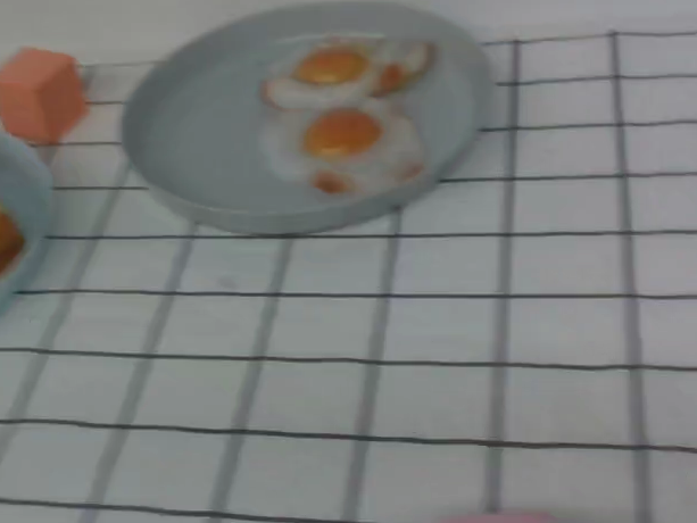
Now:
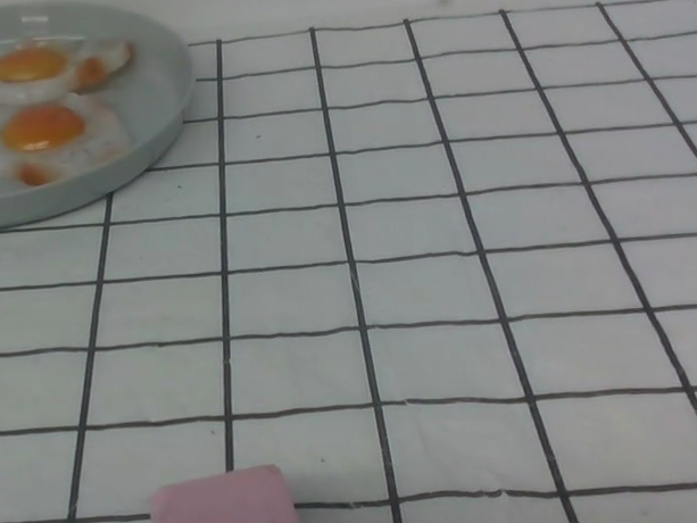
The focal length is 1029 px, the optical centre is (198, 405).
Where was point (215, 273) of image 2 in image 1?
[496, 296]
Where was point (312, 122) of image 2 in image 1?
[605, 139]
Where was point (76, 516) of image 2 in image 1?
[355, 520]
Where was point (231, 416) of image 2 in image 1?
[500, 443]
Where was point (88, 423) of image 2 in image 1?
[369, 434]
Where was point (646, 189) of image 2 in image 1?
out of view
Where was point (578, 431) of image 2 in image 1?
out of view
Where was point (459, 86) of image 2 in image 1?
out of view
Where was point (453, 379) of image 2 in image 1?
out of view
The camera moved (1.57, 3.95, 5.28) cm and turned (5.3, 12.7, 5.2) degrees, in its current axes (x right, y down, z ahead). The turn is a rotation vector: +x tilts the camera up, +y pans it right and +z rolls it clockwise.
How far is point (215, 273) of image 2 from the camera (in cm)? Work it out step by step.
Same point in image 1: (496, 296)
Lens distortion: small
Corrected for the turn = (496, 296) rotated by (-5.3, -12.7, -5.2) degrees = (253, 379)
Disparity in y = 379 − 273 = 106 px
Pixels from centre = 379 − 405 = -26 px
Depth = (focal length × move down − pixels from centre × move ahead) / disparity = (1029 × 3.95 − (-26) × 5.28) / 106 = (4064.55 − (-137.28)) / 106 = 4201.83 / 106 = 39.6 cm
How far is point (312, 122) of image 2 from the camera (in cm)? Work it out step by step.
Same point in image 1: (605, 139)
Lens distortion: small
Corrected for the turn = (605, 139) rotated by (-5.3, -12.7, -5.2) degrees = (334, 228)
Disparity in y = 228 − 122 = 106 px
Pixels from centre = 228 − 405 = -177 px
Depth = (focal length × move down − pixels from centre × move ahead) / disparity = (1029 × 3.95 − (-177) × 5.28) / 106 = (4064.55 − (-934.56)) / 106 = 4999.11 / 106 = 47.2 cm
